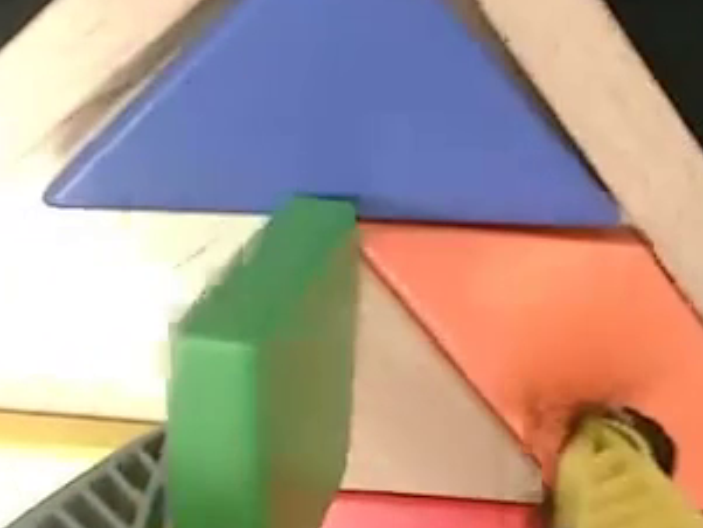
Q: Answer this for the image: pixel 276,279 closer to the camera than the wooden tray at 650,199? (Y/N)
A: Y
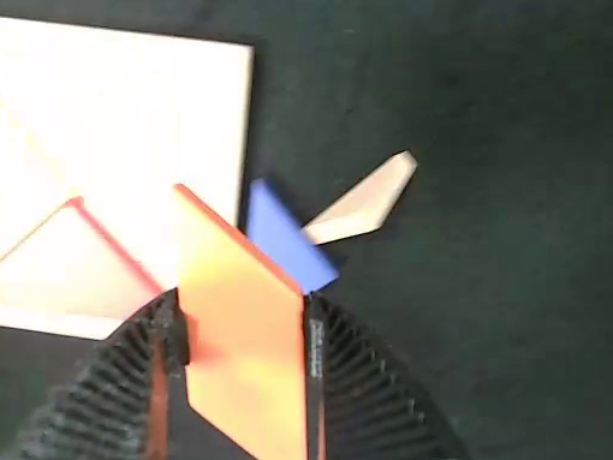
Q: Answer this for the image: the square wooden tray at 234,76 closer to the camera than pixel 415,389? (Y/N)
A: N
